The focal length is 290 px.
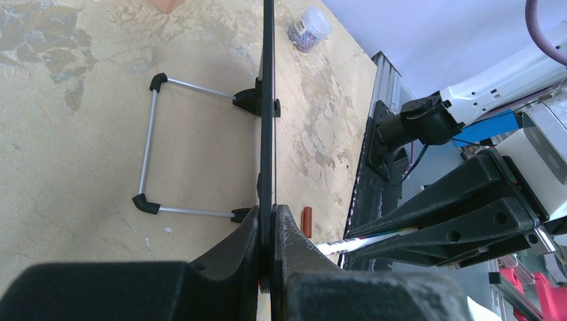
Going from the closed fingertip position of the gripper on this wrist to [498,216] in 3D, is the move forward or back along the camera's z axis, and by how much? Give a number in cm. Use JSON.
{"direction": "forward", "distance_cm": 3.9}

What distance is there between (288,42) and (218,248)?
49.6 cm

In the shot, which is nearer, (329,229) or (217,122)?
(217,122)

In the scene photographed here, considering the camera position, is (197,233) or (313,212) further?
(313,212)

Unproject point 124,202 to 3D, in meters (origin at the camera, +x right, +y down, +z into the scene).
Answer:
(-0.151, 0.036, 0.263)

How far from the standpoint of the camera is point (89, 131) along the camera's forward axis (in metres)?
0.265

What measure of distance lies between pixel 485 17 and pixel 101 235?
0.823 metres

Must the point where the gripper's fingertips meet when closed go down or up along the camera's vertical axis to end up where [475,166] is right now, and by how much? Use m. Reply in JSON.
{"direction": "up", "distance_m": 0.023}

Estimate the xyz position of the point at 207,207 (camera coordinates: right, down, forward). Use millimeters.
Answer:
(-88, 48, 314)

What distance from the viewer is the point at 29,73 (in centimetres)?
25.0

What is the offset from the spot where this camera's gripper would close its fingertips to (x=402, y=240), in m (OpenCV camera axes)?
(0.096, 0.034, 0.073)

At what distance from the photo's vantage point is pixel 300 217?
0.396 metres

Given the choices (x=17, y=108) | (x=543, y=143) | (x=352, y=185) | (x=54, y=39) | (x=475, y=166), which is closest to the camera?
(x=543, y=143)

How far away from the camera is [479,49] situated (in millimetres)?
692

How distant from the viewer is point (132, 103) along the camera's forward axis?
0.299m

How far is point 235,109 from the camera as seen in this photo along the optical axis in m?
0.387

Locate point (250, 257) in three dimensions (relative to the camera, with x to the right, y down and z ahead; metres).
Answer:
(-0.011, 0.027, 0.081)

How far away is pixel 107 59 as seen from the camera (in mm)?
297

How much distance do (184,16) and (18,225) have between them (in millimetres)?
305

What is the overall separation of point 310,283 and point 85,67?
33.8 cm

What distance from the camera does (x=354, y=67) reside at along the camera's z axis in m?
0.656

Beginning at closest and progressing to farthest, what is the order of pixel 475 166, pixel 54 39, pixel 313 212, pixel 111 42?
pixel 475 166
pixel 54 39
pixel 111 42
pixel 313 212

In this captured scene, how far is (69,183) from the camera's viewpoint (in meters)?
0.242

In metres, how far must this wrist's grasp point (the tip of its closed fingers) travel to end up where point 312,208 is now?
0.273

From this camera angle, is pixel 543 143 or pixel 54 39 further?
pixel 54 39

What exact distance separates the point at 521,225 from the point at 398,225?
0.264ft

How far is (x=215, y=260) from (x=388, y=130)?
0.553 meters
